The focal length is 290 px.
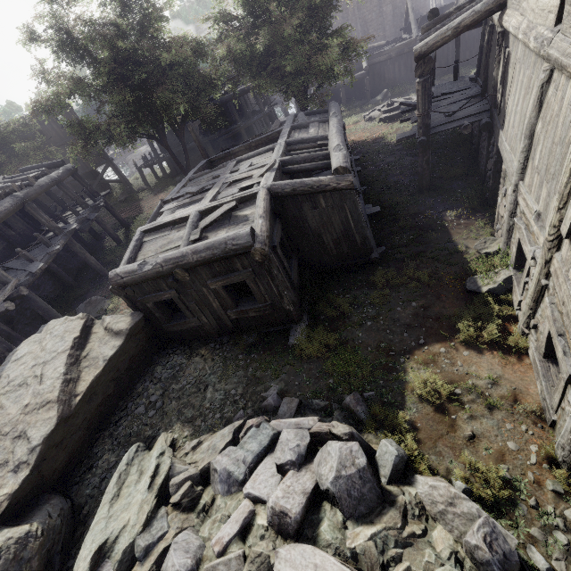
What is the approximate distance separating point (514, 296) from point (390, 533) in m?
5.43

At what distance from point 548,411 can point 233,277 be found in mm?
6568

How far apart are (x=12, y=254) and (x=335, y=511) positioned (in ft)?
56.5

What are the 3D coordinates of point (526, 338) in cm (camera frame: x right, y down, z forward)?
(485, 107, 573)

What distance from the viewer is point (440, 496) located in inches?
159

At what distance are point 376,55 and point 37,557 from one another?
36.5m

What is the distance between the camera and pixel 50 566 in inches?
200

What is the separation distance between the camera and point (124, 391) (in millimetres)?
8273

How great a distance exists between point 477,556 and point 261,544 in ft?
8.80

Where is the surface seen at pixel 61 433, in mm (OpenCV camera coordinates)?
(-4845, 3188, 6164)

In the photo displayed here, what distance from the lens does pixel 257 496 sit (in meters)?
4.43

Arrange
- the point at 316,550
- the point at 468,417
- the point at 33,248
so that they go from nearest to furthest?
the point at 316,550 < the point at 468,417 < the point at 33,248

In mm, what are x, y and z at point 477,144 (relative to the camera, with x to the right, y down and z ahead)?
(8097, -5955, 12023)

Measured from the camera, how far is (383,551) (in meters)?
3.69

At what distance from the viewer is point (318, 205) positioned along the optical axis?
8.35 meters

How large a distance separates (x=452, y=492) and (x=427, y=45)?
11315mm

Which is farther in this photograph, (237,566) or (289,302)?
(289,302)

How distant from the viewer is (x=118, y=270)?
310 inches

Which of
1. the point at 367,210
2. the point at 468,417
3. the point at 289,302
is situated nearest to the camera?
the point at 468,417

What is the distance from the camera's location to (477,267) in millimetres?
7297

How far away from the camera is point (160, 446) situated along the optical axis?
6.19 meters

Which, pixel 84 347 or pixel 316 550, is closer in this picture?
pixel 316 550

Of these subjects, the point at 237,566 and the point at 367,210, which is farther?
the point at 367,210
